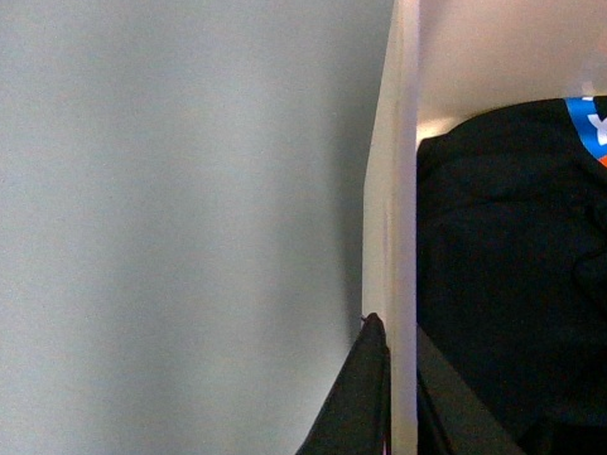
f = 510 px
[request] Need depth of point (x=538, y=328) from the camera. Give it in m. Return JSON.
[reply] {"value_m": 0.226}
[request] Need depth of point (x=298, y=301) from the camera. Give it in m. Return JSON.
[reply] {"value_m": 0.291}
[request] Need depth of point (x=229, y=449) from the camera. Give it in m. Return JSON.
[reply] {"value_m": 0.279}
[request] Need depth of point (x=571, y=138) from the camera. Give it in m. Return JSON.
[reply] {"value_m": 0.241}
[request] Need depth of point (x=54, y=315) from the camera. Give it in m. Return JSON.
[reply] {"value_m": 0.303}
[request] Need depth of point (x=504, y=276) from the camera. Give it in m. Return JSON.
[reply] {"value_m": 0.233}
